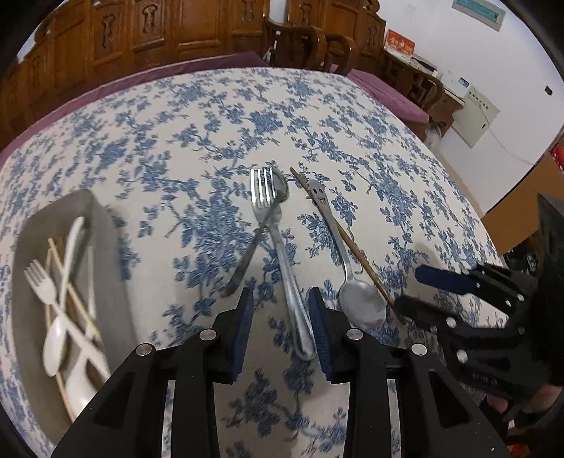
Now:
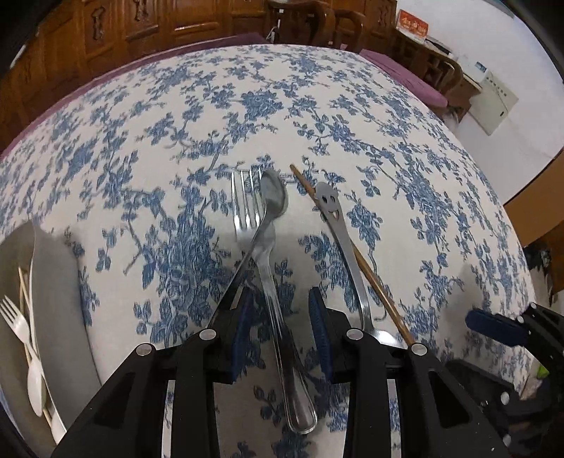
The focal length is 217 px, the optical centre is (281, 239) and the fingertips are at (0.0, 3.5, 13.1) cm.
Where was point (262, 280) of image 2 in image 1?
[274, 242]
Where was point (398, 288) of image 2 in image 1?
[371, 253]
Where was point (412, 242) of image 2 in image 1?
[382, 223]
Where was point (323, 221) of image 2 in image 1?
[314, 205]
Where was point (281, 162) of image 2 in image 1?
[283, 166]
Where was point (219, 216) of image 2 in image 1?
[241, 199]
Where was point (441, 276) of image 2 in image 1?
[406, 248]
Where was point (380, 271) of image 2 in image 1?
[357, 240]
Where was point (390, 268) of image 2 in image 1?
[364, 239]
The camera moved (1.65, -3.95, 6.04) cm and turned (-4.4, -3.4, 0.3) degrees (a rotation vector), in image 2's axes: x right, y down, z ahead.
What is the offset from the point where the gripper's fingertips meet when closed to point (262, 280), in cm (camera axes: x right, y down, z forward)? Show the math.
In image 1: (274, 242)
Lens distortion: small
Without the rotation = (274, 242) rotated by (4.4, 3.4, -0.3) degrees = (287, 225)
Parallax in y = 225 − 280 = -55 px
Pixels from centre = 225 − 239 = -14 px
Depth = (focal length × move down − pixels from centre × move ahead) / parallax = (217 × (-3.95) − (-14) × 6.04) / (-55) = (-857.15 − (-84.56)) / (-55) = -772.59 / (-55) = 14.0 cm
Right of the camera = (x − centre x) × depth / focal length = (262 − 281) × 14.0 / 217 = -1.2 cm
Down from the camera = (y − centre y) × depth / focal length = (280 − 239) × 14.0 / 217 = 2.6 cm
Offset = (right, down, depth) − fingertips = (-1.2, 2.6, 14.0) − (0.0, 3.5, 13.1) = (-1.2, -0.9, 0.9) cm
Is that point where the fingertips would close? maybe
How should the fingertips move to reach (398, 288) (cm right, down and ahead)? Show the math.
In image 1: (371, 253)
Lens distortion: too large to triangulate
Depth by eye ≈ 14.4 cm
Right of the camera ≈ 8.8 cm
Down from the camera ≈ 3.7 cm
Offset = (right, down, depth) − fingertips = (8.8, 3.7, 14.4) − (0.0, 3.5, 13.1) = (8.8, 0.2, 1.3) cm
Is that point where the fingertips would close? no
